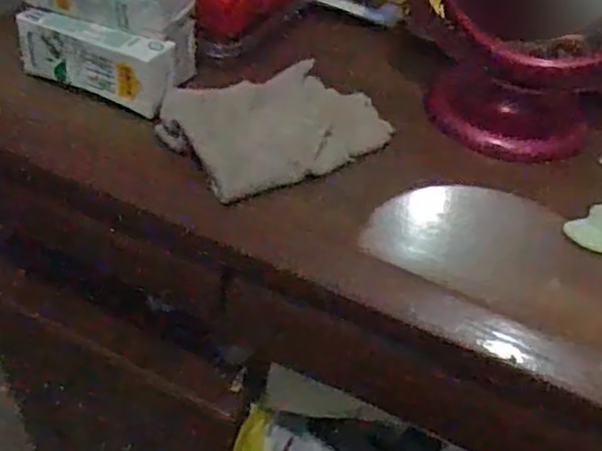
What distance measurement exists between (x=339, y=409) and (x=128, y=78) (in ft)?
1.135

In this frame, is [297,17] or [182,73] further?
[297,17]

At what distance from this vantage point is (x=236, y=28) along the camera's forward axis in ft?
1.884

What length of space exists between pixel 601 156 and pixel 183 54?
0.322 meters

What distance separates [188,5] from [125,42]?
0.056 meters

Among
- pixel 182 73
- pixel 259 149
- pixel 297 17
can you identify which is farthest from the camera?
pixel 297 17

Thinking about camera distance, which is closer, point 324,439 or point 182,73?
point 182,73

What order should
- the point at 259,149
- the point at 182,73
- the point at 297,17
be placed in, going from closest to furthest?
the point at 259,149 < the point at 182,73 < the point at 297,17

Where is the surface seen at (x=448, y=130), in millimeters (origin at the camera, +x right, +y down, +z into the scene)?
(114, -74, 537)

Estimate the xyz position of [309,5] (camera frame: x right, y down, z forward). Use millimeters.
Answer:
(8, -199, 620)

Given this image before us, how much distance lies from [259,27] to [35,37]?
0.609 ft

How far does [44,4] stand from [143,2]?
0.088 m

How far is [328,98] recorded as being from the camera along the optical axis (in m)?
0.499

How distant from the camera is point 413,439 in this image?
631 mm

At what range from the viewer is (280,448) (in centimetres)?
62.6

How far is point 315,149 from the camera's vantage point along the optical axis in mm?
469

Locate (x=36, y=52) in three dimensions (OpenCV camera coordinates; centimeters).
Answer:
(-19.6, -12.8, 50.6)

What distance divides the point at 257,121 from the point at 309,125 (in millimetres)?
37

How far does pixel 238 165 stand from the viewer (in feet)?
1.458

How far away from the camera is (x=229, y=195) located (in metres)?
0.435

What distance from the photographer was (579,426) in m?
0.591

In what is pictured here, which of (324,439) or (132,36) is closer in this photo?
(132,36)

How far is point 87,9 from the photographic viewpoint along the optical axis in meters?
0.493
